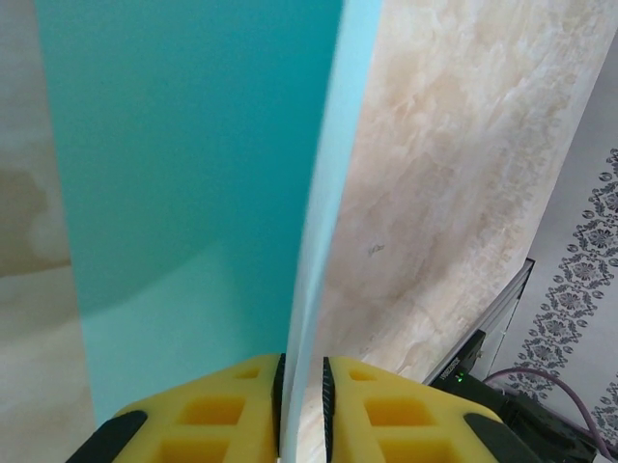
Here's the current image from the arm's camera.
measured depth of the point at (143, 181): 9.2 cm
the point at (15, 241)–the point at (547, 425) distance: 45.3 cm
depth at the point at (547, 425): 36.5 cm
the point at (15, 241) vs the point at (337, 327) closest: the point at (15, 241)
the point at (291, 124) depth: 11.9 cm
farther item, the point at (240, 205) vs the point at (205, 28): the point at (240, 205)
